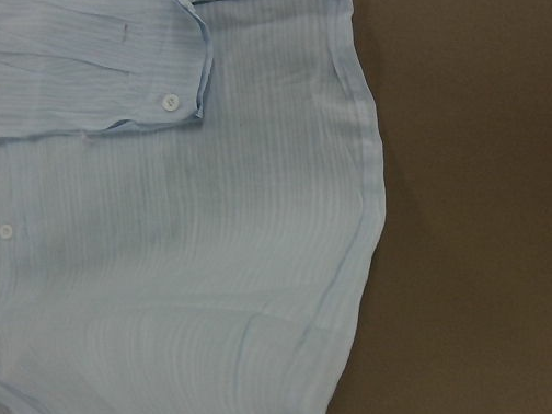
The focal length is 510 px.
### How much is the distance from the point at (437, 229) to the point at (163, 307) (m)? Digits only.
0.185

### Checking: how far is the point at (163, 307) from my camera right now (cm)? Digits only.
33.6

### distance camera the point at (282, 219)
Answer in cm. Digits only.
34.9

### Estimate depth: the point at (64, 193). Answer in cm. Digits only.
39.2

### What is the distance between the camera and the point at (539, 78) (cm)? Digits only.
30.6

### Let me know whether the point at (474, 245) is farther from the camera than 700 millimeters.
nope

